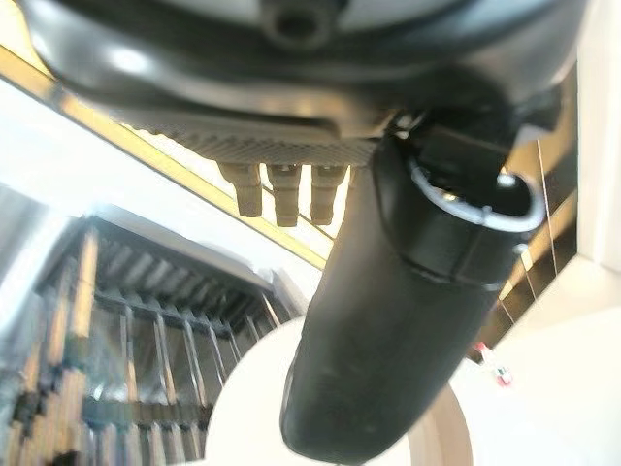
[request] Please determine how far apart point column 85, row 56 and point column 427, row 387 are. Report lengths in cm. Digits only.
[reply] 9
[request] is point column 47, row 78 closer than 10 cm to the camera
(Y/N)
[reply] N
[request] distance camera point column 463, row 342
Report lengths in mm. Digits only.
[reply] 62
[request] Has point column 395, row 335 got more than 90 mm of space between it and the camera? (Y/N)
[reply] N
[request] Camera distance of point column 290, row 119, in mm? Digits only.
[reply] 55
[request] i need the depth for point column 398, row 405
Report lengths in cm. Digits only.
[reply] 7
